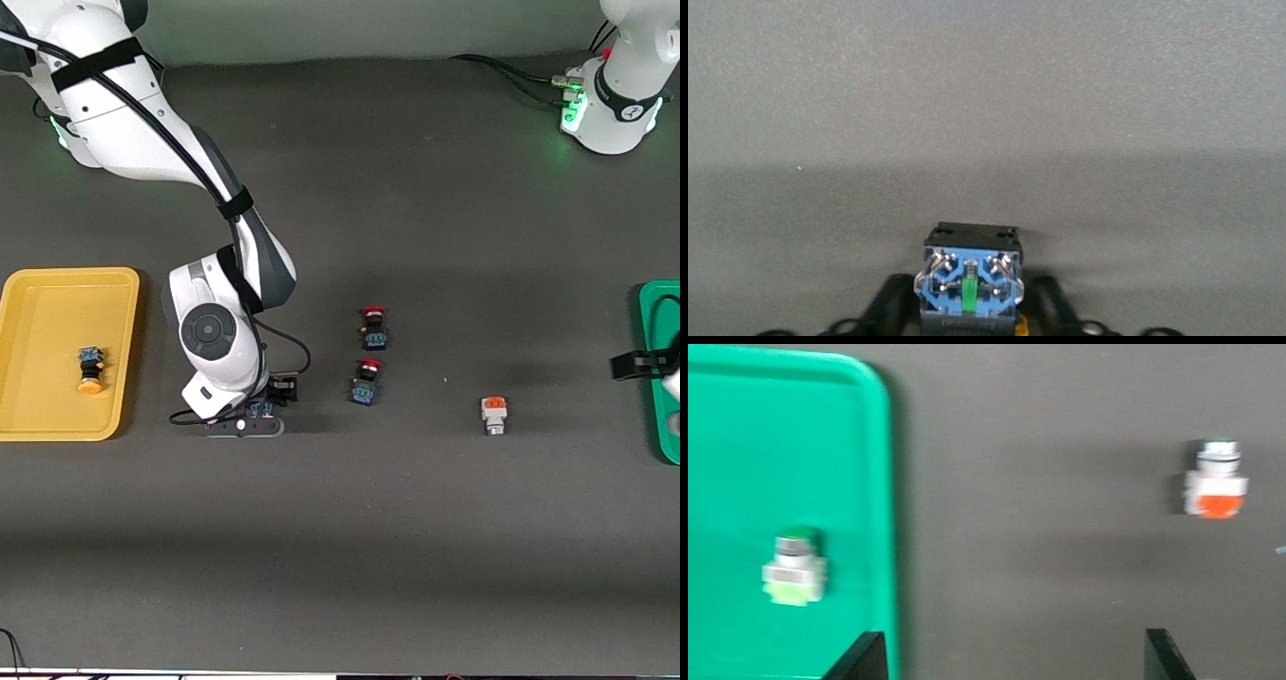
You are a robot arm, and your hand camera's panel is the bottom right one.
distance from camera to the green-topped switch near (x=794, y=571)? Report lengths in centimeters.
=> It's roughly 36.9 cm from the lens.
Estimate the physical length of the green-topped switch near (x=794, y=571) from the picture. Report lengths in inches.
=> Estimated 2.6 in.
